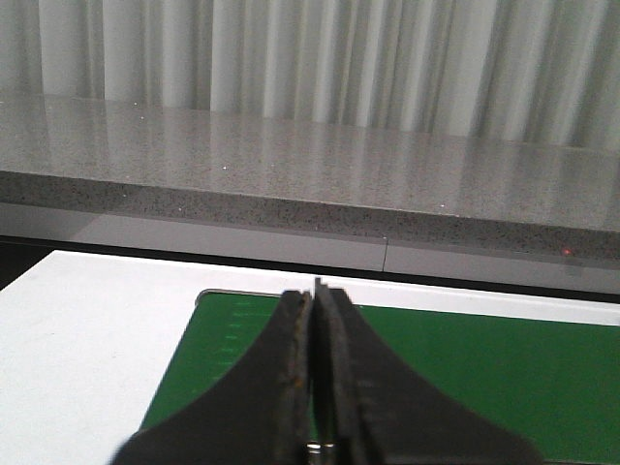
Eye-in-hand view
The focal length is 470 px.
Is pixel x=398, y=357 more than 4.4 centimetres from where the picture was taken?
yes
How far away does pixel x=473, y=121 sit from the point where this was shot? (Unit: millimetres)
1124 millimetres
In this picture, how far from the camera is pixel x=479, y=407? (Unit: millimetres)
296 millimetres
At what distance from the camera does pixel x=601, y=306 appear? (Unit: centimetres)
58.1 centimetres
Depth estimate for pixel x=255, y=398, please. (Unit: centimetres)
6.8 centimetres
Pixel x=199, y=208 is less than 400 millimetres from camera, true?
no
